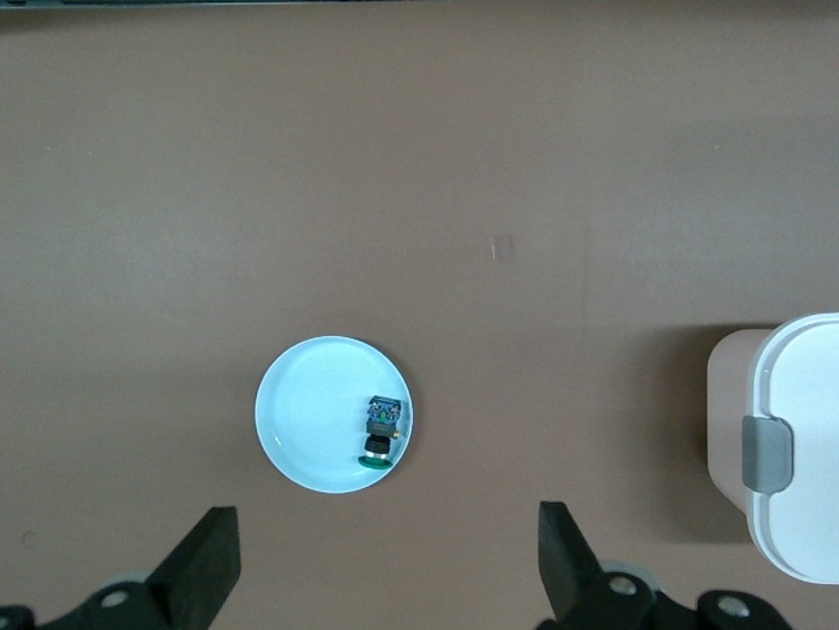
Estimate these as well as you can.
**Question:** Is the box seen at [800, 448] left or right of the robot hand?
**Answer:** right

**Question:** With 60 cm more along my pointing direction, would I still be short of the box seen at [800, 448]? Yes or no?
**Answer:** No.

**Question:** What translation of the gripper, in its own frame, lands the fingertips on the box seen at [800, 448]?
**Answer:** 32.7 cm right, then 6.8 cm down, then 25.5 cm forward.

